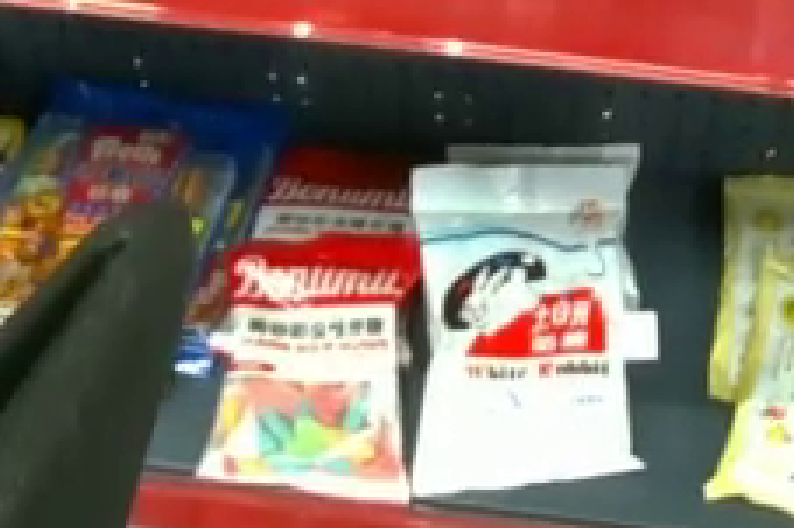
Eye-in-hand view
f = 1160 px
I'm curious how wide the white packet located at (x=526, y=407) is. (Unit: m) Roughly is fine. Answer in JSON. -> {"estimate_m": 0.12}
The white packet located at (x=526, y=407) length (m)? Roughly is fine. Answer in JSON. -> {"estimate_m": 0.22}
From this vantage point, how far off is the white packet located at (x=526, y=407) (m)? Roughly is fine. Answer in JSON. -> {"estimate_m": 0.72}
